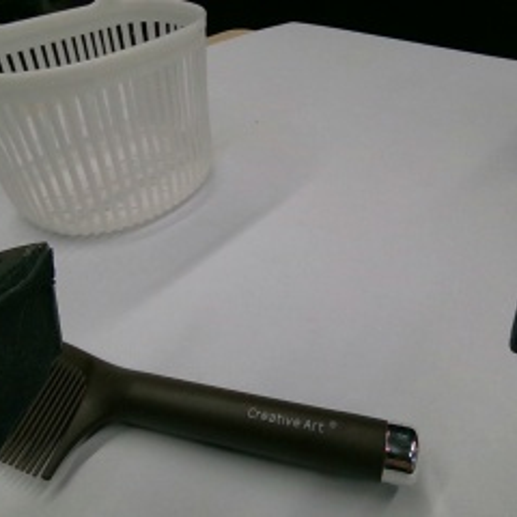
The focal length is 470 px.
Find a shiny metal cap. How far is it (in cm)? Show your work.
Location: (401, 446)
Edges: (398, 484), (404, 426)
Apparent span = sqrt((404 - 398)**2 + (484 - 426)**2) = 58 px
Real span ~ 1.7 cm
Depth = focal length * real span / apparent span = 470 * 1.7 / 58 = 13.8 cm
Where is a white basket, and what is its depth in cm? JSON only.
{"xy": [78, 80], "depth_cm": 19.9}
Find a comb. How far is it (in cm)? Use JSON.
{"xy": [345, 444], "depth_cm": 14.5}
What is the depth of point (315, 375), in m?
0.186
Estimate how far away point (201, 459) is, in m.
0.160
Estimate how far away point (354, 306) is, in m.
0.214
